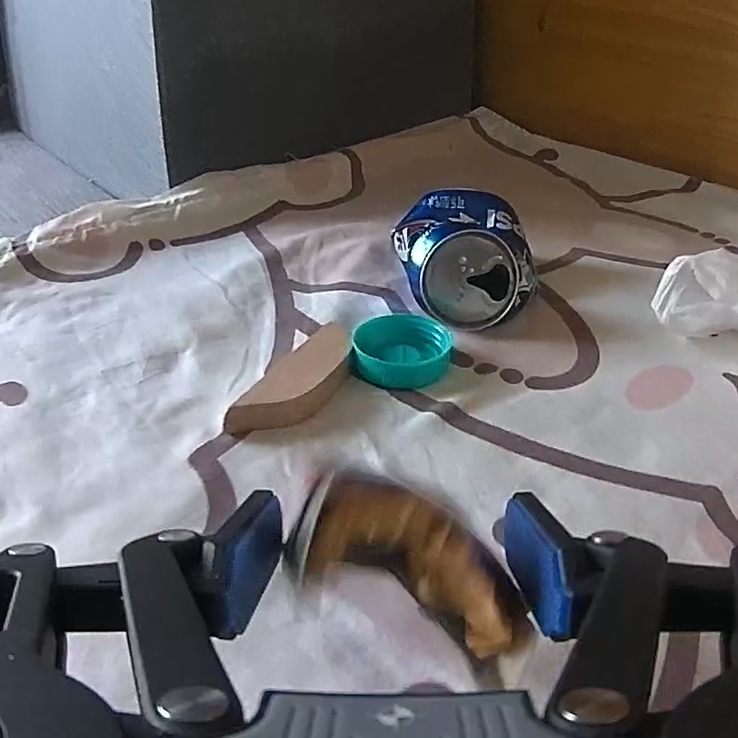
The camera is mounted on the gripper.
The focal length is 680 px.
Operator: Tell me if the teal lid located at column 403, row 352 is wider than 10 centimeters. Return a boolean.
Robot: false
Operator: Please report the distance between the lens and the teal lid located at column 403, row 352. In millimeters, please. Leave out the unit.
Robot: 347
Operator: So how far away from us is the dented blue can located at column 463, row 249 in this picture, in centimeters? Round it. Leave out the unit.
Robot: 36
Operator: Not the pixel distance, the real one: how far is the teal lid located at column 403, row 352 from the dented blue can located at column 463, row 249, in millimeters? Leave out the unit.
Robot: 65
